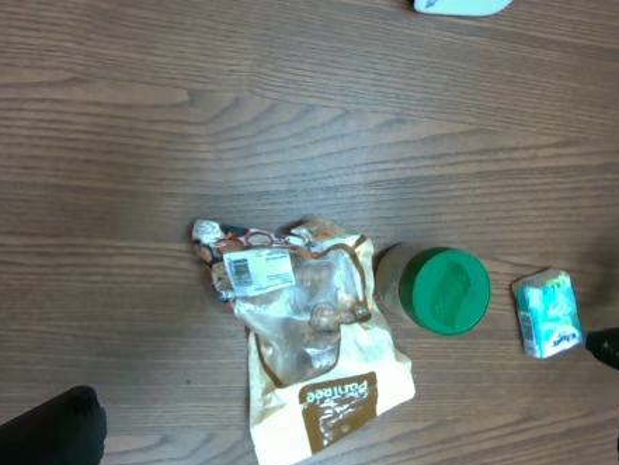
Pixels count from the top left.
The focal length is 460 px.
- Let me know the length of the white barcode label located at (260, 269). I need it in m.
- 0.048 m
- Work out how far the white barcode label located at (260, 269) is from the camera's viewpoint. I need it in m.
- 0.347 m
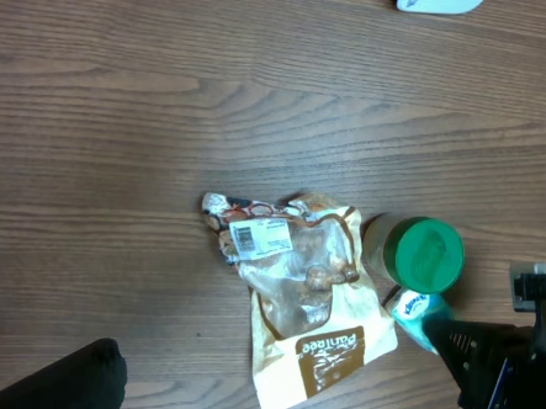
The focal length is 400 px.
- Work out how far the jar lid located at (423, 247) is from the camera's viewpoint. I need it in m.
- 0.341 m
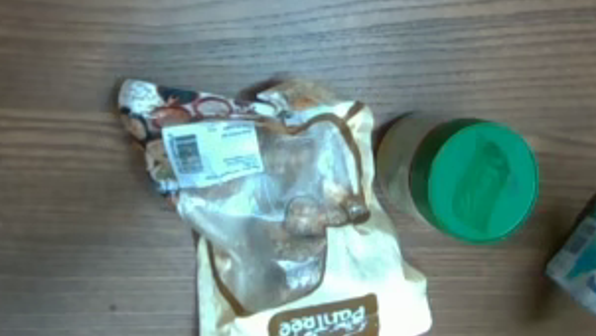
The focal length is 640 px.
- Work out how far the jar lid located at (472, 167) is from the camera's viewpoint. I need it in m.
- 0.341 m
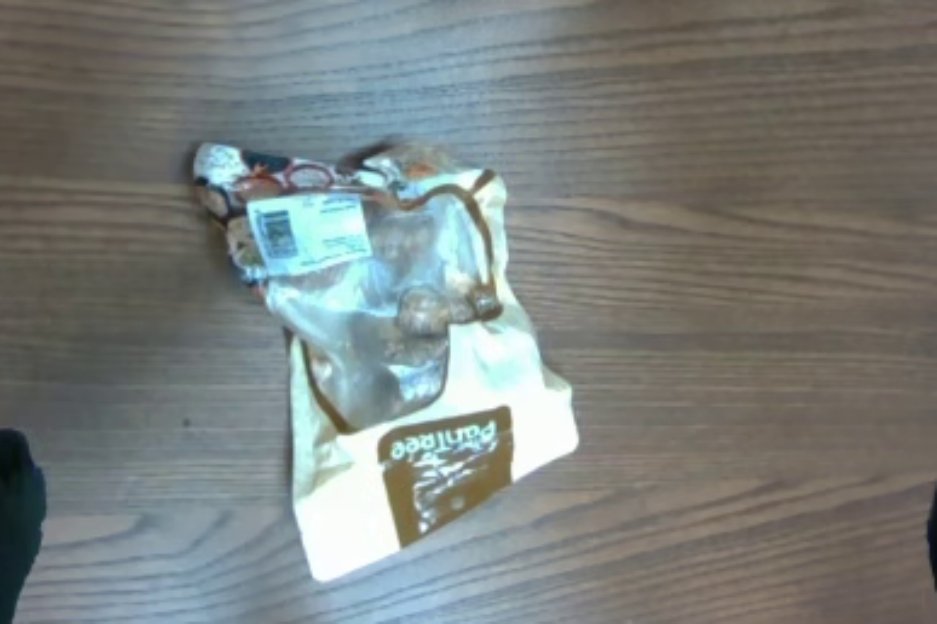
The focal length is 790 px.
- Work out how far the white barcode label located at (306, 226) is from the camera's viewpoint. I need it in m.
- 0.346 m
